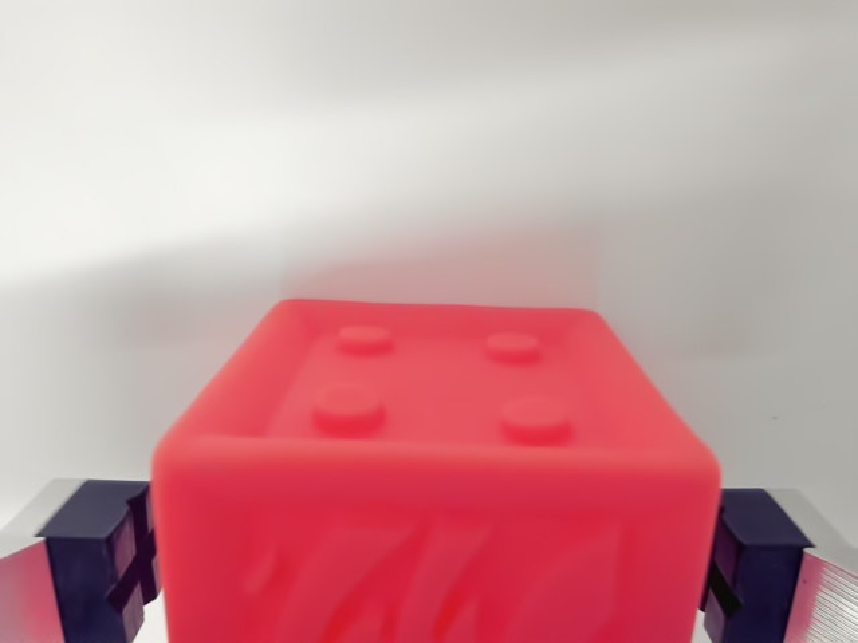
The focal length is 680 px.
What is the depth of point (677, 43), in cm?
10.2
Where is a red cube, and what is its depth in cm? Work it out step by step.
Position in the image: (392, 474)
Endpoints: (154, 472), (717, 472)
Size in the image = 717 - 154 = 563 px
True size ~ 5.6 cm
Depth = focal length * true size / size in the image = 680 * 5.6 / 563 = 6.8 cm
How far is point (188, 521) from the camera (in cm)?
6.8
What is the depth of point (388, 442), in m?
0.069
